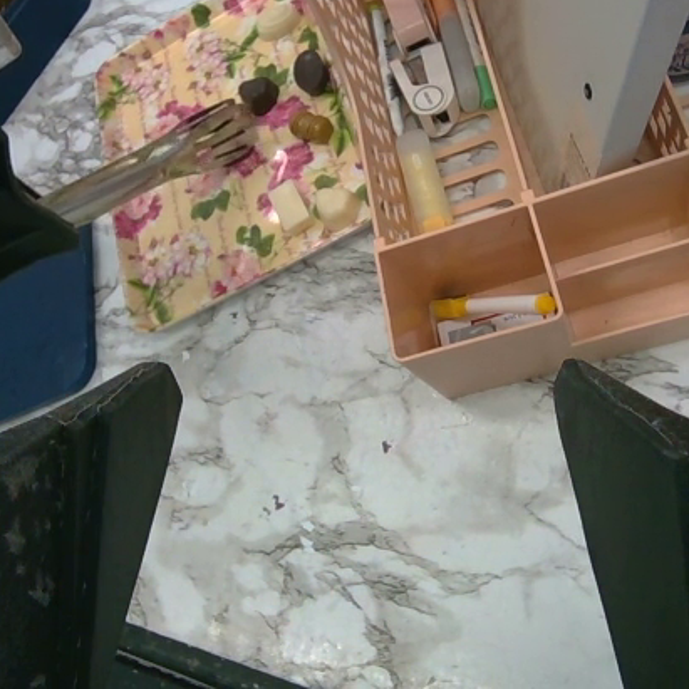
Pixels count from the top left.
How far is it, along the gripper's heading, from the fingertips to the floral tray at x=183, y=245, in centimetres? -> 27.5
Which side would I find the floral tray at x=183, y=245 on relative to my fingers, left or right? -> left
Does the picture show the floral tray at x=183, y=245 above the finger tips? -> yes
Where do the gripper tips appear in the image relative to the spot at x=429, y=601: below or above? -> above
